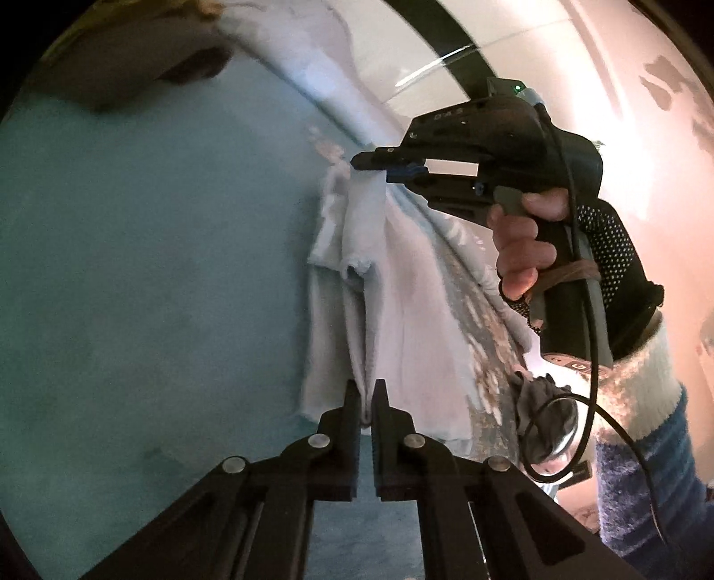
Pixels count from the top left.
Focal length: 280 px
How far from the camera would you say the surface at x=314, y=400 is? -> 142 mm
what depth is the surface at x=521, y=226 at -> 125 mm
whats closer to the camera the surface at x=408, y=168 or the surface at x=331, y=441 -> the surface at x=331, y=441
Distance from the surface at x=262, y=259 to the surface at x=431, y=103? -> 1856 mm
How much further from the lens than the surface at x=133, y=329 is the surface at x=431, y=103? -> 1273 mm
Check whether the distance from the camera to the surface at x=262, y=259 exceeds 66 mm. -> yes
